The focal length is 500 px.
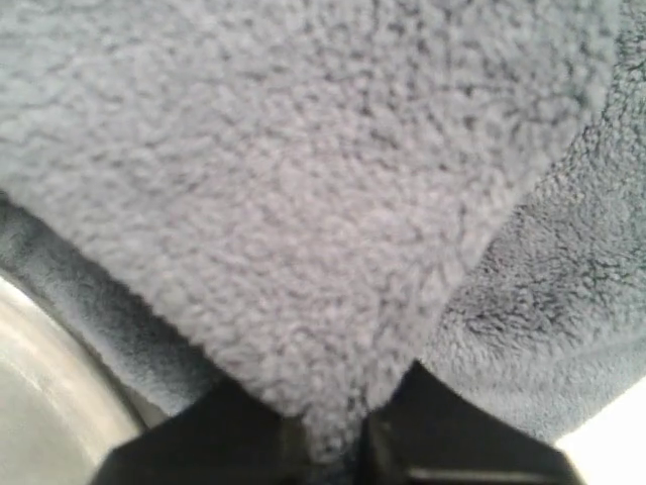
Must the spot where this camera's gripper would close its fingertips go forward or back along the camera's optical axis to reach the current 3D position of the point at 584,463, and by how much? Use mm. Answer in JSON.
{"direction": "forward", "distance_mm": 33}

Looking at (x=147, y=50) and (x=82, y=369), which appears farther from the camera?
(x=82, y=369)

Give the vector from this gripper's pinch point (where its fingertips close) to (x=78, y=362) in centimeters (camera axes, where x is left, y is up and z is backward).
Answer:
(6.6, -0.6, -1.4)

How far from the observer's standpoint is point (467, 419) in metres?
0.065

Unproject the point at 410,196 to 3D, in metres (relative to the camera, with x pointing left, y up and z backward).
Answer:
(-0.012, 0.003, -0.066)

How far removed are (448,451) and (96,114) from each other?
0.057m

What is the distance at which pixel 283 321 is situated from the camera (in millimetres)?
67

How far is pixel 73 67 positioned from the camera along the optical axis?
61mm

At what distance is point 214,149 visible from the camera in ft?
0.208

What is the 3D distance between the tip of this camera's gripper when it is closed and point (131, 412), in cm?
6.1

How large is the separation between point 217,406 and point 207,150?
1.38 inches

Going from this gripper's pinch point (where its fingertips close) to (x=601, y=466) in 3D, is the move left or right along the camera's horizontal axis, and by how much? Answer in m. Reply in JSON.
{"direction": "right", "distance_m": 0.084}

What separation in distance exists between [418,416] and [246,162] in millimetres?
40

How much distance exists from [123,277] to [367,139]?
36mm

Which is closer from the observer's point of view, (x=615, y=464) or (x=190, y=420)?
(x=190, y=420)

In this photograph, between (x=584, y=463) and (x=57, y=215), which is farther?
(x=584, y=463)

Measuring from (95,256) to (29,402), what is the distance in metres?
0.100

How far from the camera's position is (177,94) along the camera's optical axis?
0.204 feet

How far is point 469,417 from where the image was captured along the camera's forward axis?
0.066 m

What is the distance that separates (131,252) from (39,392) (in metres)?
0.098

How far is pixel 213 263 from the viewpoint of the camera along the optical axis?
0.065m

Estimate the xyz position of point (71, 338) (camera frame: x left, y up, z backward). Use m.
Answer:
(0.066, -0.031, -0.133)

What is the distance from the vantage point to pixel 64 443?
13.7cm

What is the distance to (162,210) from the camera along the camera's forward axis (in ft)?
0.210

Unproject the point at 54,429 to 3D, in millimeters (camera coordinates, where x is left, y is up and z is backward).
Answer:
(73, -57, -137)
